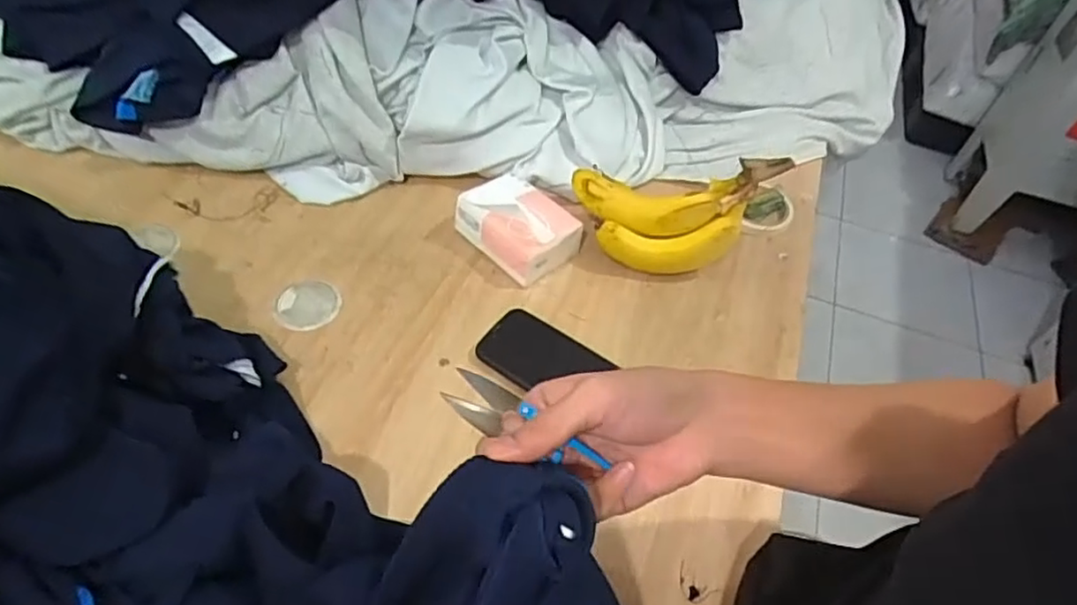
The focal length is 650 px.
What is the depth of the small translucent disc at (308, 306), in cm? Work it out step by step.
Endpoints: (274, 305), (342, 305)
Real span ≈ 7.0 cm
Span in the image = 342 - 274 = 68 px
Depth = focal length × real span / span in the image = 650 × 7.0 / 68 = 66.9 cm
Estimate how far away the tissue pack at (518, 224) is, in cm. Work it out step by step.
Endpoints: (470, 188), (560, 266)
Real span ≈ 13.6 cm
Span in the image = √((560 - 470)² + (266 - 188)²) = 119 px
Depth = focal length × real span / span in the image = 650 × 13.6 / 119 = 74.3 cm
